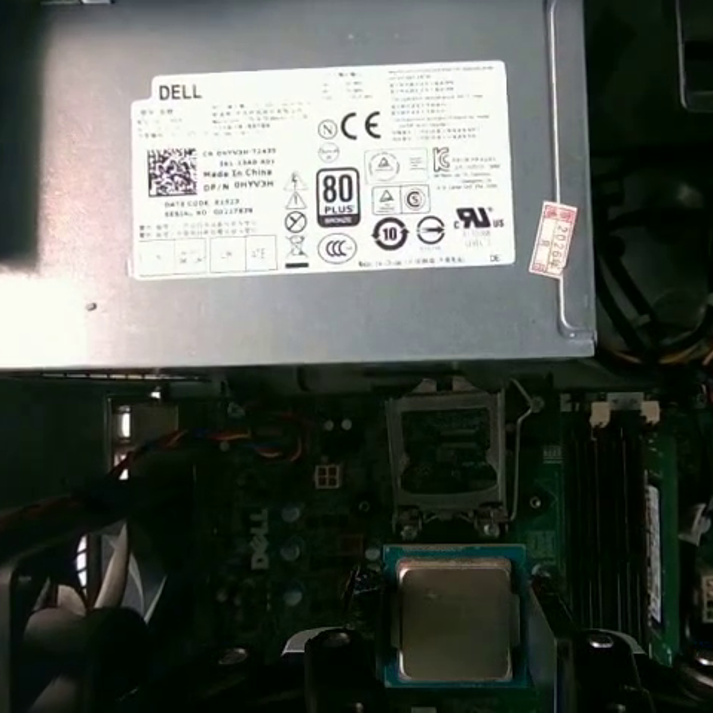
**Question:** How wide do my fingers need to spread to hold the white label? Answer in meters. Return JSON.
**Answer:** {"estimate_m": 0.042}

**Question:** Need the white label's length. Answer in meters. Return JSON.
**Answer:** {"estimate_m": 0.078}

